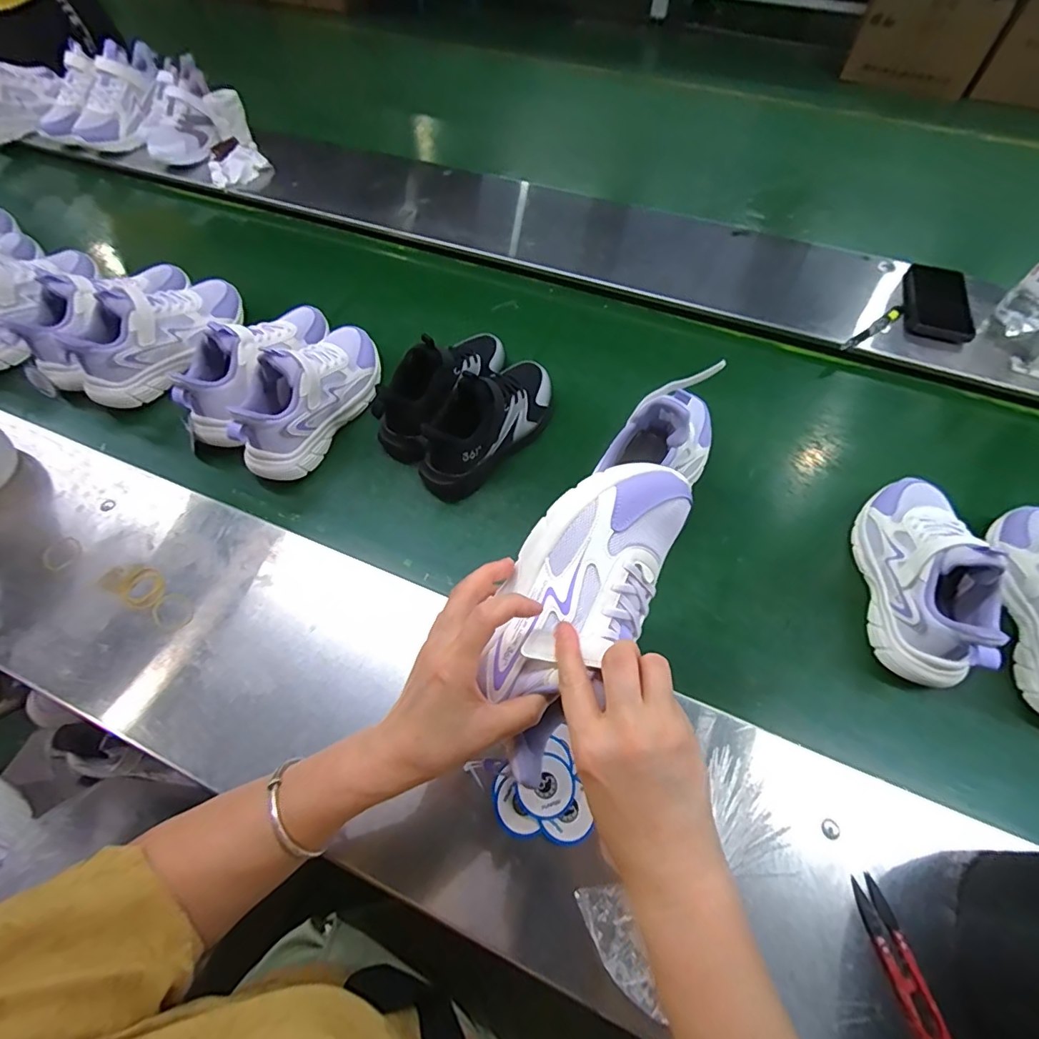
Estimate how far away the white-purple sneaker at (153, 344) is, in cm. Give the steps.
Opposite edges: (94, 403), (225, 280)
Real size parallel to the image plane: about 25.2 cm
Apparent size = sqrt((225 - 94)^2 + (403 - 280)^2) = 180 px
Focal length: about 500 px
Depth = focal length * real size / apparent size = 500 * 25.2 / 180 = 70.0 cm
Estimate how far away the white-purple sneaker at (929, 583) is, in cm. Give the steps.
Opposite edges: (929, 483), (930, 688)
Real size parallel to the image plane: about 20.3 cm
Apparent size = sqrt((930 - 929)^2 + (688 - 483)^2) = 205 px
Depth = focal length * real size / apparent size = 500 * 20.3 / 205 = 49.5 cm
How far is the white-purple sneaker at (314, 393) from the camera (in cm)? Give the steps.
Opposite edges: (364, 330), (248, 469)
Real size parallel to the image plane: about 22.9 cm
Apparent size = sqrt((364 - 248)^2 + (469 - 330)^2) = 181 px
Depth = focal length * real size / apparent size = 500 * 22.9 / 181 = 63.3 cm
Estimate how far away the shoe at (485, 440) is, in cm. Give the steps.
Opposite edges: (421, 480), (544, 368)
Real size parallel to the image plane: about 20.0 cm
Apparent size = sqrt((544 - 421)^2 + (480 - 368)^2) = 166 px
Depth = focal length * real size / apparent size = 500 * 20.0 / 166 = 60.2 cm
